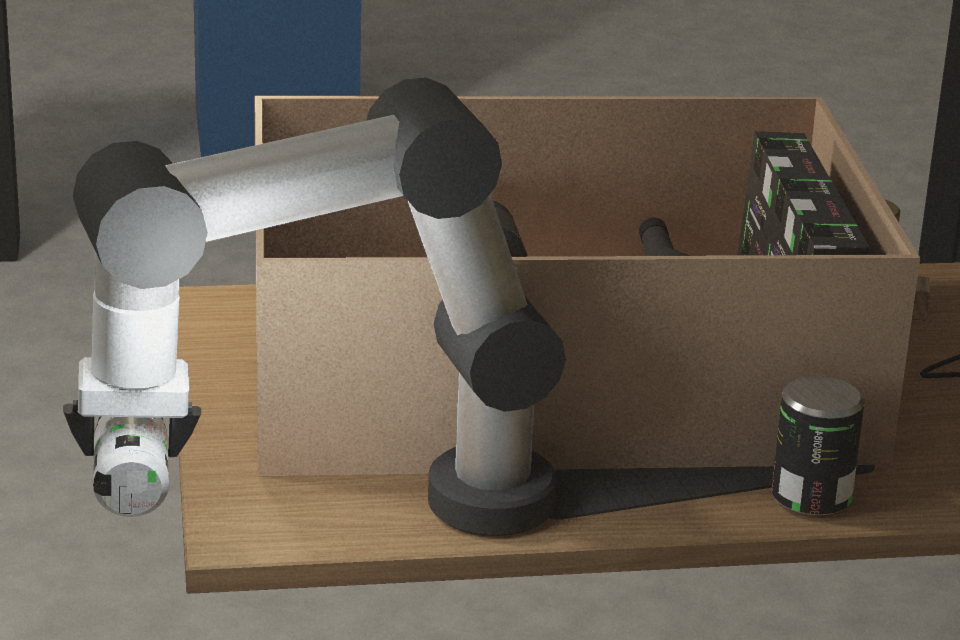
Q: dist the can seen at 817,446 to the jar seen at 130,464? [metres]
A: Approximately 0.61 m
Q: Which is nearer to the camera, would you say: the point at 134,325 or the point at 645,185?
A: The point at 134,325
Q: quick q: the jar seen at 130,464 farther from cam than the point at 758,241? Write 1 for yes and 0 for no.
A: 0
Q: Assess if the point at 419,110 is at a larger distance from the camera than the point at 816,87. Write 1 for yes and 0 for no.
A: 0
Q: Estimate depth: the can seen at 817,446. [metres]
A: Approximately 2.02 m
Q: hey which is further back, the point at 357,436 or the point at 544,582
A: The point at 544,582
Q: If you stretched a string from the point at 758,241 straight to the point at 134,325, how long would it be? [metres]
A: Approximately 0.74 m
